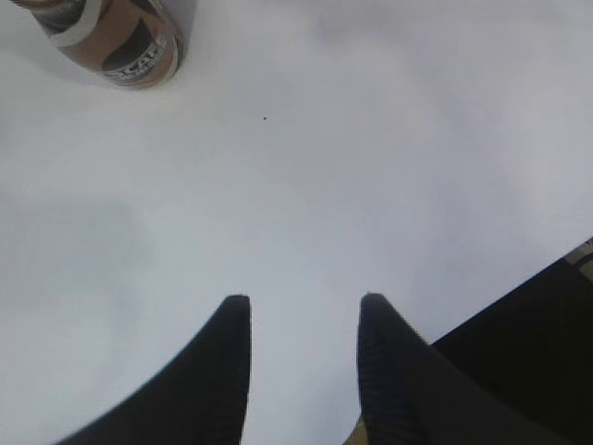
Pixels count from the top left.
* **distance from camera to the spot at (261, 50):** 32.0 centimeters.
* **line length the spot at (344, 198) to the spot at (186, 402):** 26.4 centimeters.
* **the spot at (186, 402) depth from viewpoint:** 7.5 centimeters.
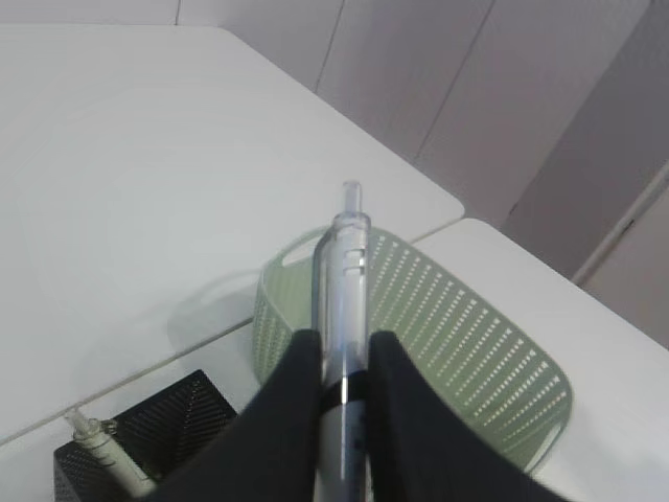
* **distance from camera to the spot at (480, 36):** 162.6 centimeters.
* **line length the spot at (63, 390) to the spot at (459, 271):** 40.6 centimeters.
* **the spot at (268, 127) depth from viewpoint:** 72.5 centimeters.
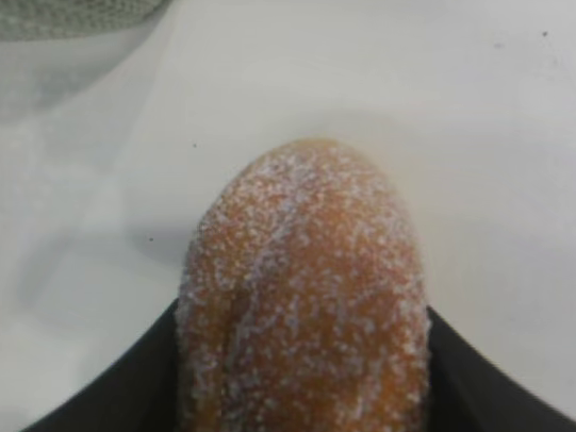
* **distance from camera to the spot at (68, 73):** 16.8 centimeters.
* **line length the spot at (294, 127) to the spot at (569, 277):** 8.0 centimeters.
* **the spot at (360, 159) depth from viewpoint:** 14.1 centimeters.
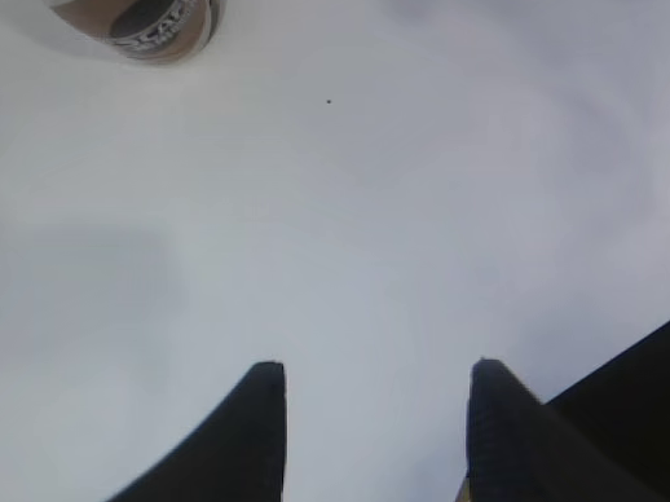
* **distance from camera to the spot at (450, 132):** 32.0 centimeters.
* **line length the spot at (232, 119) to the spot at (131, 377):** 14.4 centimeters.
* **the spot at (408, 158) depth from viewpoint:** 32.2 centimeters.
